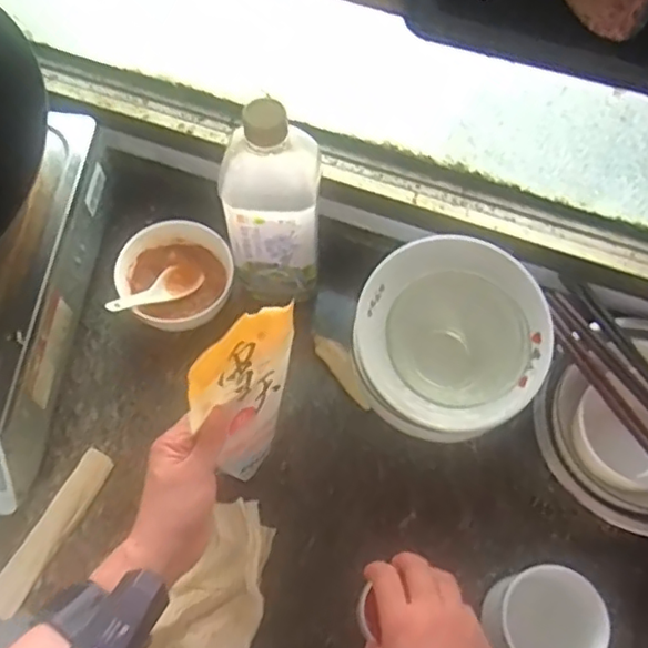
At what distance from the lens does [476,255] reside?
0.597 metres

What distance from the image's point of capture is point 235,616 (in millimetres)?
586

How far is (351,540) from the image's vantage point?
623mm

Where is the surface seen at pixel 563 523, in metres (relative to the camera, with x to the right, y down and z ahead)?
(0.223, 0.185, 0.635)

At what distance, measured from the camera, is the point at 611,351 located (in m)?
0.618

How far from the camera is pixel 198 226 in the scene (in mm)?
712

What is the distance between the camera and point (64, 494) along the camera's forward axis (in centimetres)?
62.8

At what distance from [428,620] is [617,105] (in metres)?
0.400

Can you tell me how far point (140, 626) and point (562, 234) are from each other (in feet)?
1.573

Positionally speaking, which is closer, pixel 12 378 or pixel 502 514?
pixel 12 378

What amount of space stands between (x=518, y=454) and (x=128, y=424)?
37.9 cm

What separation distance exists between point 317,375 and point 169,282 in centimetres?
18.2

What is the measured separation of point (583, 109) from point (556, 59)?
11.3cm

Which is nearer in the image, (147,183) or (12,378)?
(12,378)

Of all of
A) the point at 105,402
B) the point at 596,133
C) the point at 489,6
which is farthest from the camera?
the point at 105,402

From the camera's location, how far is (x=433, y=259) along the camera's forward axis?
59.9 cm

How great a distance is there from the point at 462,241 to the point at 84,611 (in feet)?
1.337

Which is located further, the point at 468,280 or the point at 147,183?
the point at 147,183

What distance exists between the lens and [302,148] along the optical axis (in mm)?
572

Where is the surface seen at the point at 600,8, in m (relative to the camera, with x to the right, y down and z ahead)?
(0.148, -0.168, 0.363)

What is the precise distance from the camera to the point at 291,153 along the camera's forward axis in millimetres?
574

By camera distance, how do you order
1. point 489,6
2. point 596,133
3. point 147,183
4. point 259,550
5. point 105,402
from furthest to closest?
1. point 147,183
2. point 105,402
3. point 259,550
4. point 596,133
5. point 489,6

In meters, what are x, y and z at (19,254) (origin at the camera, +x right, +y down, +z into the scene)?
(-0.270, -0.061, 0.604)
